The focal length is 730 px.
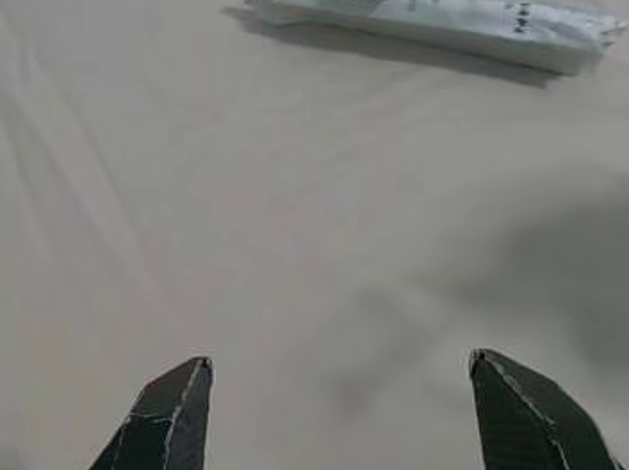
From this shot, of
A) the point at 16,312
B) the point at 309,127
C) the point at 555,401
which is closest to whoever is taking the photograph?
the point at 555,401

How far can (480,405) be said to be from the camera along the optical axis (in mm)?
110

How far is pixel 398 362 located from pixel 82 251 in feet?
0.352

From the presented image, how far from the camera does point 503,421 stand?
0.100 meters

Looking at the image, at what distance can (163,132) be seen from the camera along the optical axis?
262mm

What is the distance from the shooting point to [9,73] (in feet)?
0.875

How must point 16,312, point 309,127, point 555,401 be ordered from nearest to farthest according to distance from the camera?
point 555,401, point 16,312, point 309,127

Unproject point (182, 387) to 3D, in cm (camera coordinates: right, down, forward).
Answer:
(-1.8, 2.1, 9.6)

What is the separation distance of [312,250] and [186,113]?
0.237 ft

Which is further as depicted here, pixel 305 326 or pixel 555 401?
pixel 305 326

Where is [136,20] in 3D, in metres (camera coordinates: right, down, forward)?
(-0.071, -0.085, 0.289)

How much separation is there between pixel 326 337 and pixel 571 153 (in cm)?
12.3

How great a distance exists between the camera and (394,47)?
0.299 m

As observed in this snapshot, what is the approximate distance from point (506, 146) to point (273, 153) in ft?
0.288

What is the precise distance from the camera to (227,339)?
22.4 cm

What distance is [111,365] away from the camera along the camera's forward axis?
0.700ft

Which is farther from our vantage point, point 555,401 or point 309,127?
point 309,127

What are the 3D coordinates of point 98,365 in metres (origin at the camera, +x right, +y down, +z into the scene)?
(-0.065, 0.040, 0.213)

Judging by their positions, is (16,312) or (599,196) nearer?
(16,312)

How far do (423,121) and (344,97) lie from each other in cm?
3.1

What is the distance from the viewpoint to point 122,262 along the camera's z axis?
23.2cm

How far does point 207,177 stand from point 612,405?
151 millimetres

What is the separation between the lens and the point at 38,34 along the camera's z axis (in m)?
0.279
